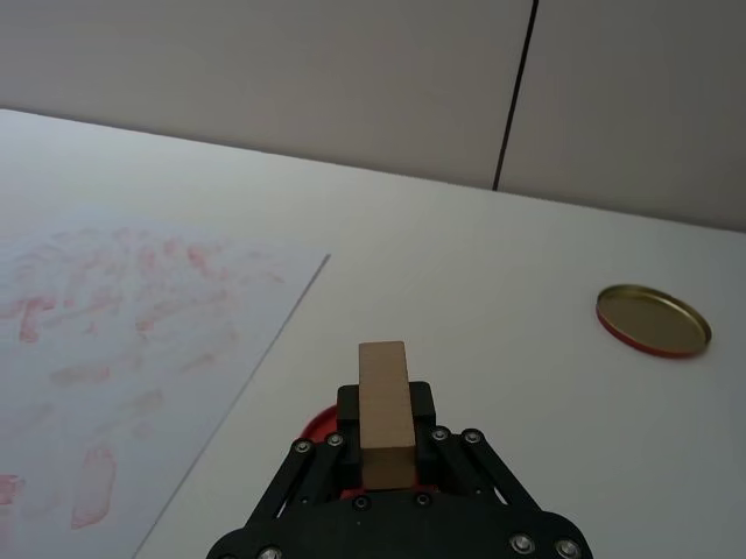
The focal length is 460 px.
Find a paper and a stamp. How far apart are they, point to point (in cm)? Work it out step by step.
Paper: at (128, 339), depth ≈ 25.4 cm
Stamp: at (387, 407), depth ≈ 15.1 cm
Difference in the image plane ≈ 14.1 cm
Depth difference = 25.4 − 15.1 = 10.3 cm
Straight-line distance = √(difference in the image plane² + depth difference²) = √(14.1² + 10.3²) = 17.5 cm
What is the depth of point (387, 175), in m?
0.440
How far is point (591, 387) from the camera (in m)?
0.249
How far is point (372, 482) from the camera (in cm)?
14.6
